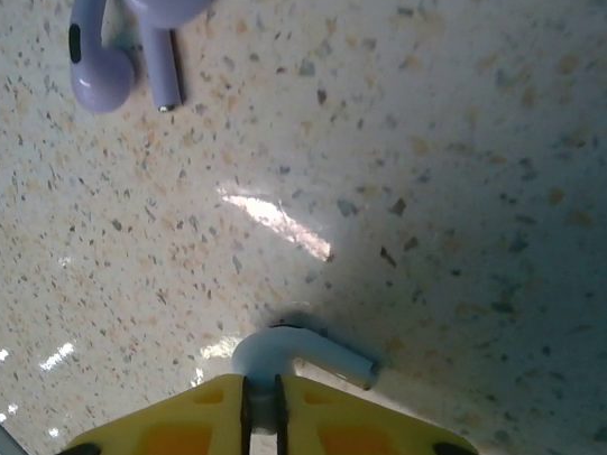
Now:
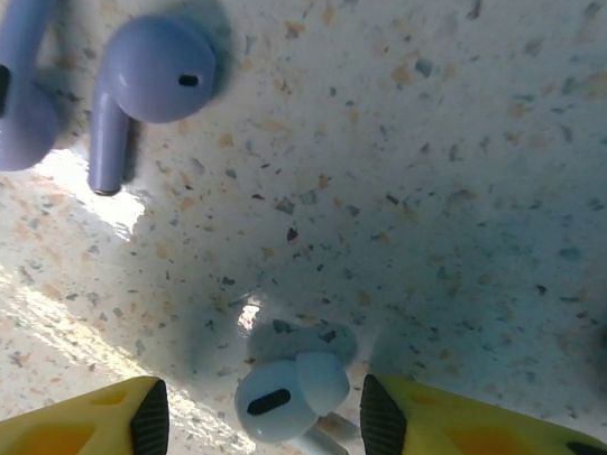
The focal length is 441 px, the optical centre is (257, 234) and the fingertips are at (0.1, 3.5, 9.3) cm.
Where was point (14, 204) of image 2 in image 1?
[129, 153]
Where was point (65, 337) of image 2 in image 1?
[185, 267]
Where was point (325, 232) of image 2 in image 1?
[351, 81]
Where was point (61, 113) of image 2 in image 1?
[138, 63]
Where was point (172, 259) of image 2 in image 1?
[236, 163]
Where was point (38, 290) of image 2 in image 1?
[159, 225]
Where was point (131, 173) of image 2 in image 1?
[187, 92]
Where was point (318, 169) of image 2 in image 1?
[321, 16]
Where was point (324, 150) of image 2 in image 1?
out of view
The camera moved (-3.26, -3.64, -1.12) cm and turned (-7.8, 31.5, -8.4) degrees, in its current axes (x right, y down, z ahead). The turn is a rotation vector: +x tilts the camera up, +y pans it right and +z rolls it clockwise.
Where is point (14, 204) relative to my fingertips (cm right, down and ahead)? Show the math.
Same point in image 1: (129, 153)
Lens distortion: small
Without the rotation = (129, 153) rotated by (7.8, -31.5, 8.4) degrees = (-215, -13)
Shift in x = -215 - 14 = -229 px
Pixels from centre = -215 - 257 = -472 px
Depth = (focal length * move right - pixels from centre * move ahead) / shift = (441 * (-3.26) - (-472) * (-1.12)) / (-229) = (-1437.66 - 528.64) / (-229) = -1966.3 / (-229) = 8.6 cm
Right of the camera = (x - centre x) * depth / focal length = (14 - 257) * 8.6 / 441 = -4.7 cm
Down from the camera = (y - centre y) * depth / focal length = (204 - 234) * 8.6 / 441 = -0.6 cm
From the fingertips = (right, down, depth) - fingertips = (-4.7, -0.6, 8.6) - (0.1, 3.5, 9.3) = (-4.8, -4.1, -0.7) cm
Is that point where the fingertips would close? no
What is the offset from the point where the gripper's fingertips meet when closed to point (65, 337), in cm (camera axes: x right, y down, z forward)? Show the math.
Same point in image 1: (185, 267)
Lens distortion: small
Without the rotation = (185, 267) rotated by (7.8, -31.5, 8.4) degrees = (-124, 170)
Shift in x = -124 - 65 = -189 px
Pixels from centre = -124 - 257 = -381 px
Depth = (focal length * move right - pixels from centre * move ahead) / shift = (441 * (-3.26) - (-381) * (-1.12)) / (-189) = (-1437.66 - 426.72) / (-189) = -1864.38 / (-189) = 9.9 cm
Right of the camera = (x - centre x) * depth / focal length = (65 - 257) * 9.9 / 441 = -4.3 cm
Down from the camera = (y - centre y) * depth / focal length = (337 - 234) * 9.9 / 441 = 2.3 cm
From the fingertips = (right, down, depth) - fingertips = (-4.3, 2.3, 9.9) - (0.1, 3.5, 9.3) = (-4.4, -1.2, 0.6) cm
Is that point where the fingertips would close? maybe
